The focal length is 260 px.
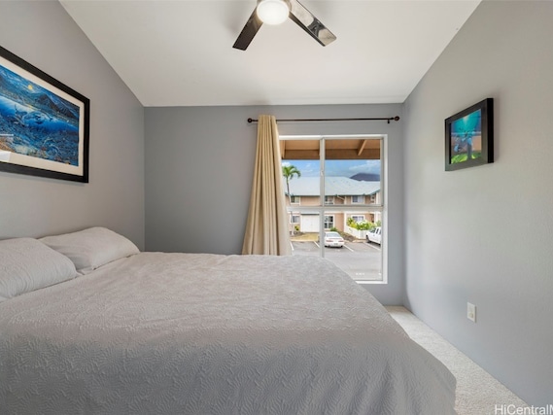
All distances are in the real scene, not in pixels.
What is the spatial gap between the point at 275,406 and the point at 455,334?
205 cm

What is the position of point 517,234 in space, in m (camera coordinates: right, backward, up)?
(1.42, -1.62, -0.16)

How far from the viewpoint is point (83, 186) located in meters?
2.04

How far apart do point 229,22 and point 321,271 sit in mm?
1999

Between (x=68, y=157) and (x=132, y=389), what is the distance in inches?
71.4

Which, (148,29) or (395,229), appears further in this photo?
(395,229)

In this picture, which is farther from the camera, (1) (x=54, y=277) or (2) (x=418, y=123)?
(2) (x=418, y=123)

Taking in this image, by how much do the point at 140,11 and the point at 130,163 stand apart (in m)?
1.40

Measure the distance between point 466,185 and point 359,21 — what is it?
1.49 meters

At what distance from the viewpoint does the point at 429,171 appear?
8.26 feet

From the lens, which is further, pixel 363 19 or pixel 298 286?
pixel 363 19

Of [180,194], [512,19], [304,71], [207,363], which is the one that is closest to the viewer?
[207,363]

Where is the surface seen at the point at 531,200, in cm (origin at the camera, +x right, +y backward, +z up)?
(141, -153, 4)

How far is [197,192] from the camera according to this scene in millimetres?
2980

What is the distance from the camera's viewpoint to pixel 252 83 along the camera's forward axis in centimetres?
267

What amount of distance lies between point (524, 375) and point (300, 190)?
2315 millimetres

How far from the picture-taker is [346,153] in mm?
3222

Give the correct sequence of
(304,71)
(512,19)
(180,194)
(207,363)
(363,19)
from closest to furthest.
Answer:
(207,363), (512,19), (363,19), (304,71), (180,194)

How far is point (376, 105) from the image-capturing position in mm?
3010

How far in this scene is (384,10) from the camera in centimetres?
194

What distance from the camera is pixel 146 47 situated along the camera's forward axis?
2230 mm

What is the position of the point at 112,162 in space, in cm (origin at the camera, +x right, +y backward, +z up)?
(-158, -241, 43)

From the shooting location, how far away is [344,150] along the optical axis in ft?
10.6
